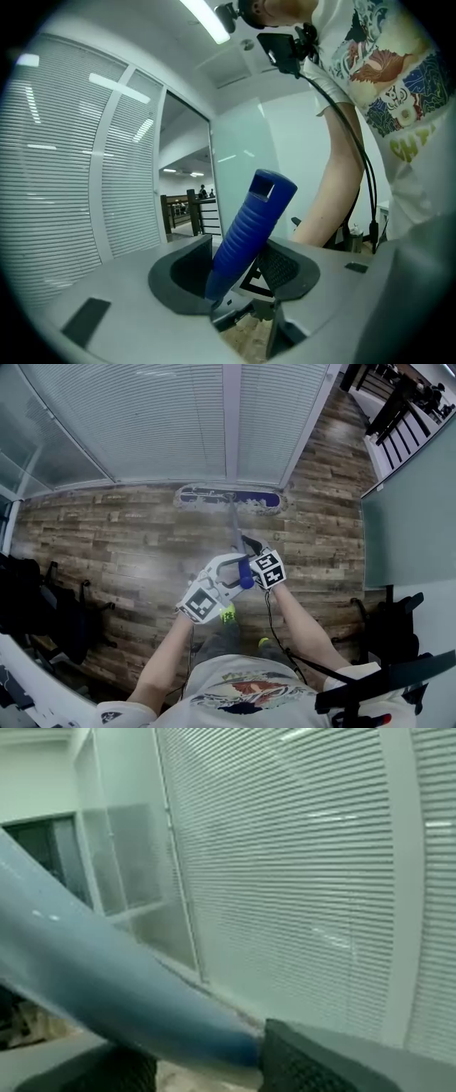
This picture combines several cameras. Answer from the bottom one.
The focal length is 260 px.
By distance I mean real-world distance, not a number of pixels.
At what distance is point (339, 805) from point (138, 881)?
76.06 inches

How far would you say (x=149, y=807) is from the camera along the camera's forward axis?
5.704 feet

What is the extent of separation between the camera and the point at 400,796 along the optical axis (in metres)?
0.642

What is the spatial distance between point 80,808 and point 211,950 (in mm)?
3213

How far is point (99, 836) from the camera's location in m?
2.874

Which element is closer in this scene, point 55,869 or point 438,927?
point 438,927

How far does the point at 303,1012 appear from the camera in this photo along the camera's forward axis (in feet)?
3.997

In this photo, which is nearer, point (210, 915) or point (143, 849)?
point (210, 915)

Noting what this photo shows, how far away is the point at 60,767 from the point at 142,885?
2.773m

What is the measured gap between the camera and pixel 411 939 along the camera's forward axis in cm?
74.5

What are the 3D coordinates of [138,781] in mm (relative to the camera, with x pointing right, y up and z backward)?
(-668, 975, -1739)

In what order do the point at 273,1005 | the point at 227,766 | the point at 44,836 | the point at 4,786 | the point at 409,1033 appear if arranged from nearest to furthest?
1. the point at 409,1033
2. the point at 227,766
3. the point at 273,1005
4. the point at 4,786
5. the point at 44,836

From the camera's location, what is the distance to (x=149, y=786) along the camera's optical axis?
1.642 m

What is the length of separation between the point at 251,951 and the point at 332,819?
80.8 cm

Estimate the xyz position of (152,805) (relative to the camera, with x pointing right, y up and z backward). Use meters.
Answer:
(-0.531, 0.743, -1.684)

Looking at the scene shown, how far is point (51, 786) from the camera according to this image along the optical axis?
3141mm

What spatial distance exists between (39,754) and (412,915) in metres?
4.627

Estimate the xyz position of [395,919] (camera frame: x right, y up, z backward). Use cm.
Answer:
(54.9, -3.4, -77.1)

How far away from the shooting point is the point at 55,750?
3.005 metres

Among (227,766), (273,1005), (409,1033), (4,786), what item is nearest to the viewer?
(409,1033)

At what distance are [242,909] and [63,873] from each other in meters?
3.789

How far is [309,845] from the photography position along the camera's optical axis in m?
0.936

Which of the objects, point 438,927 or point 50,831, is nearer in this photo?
point 438,927
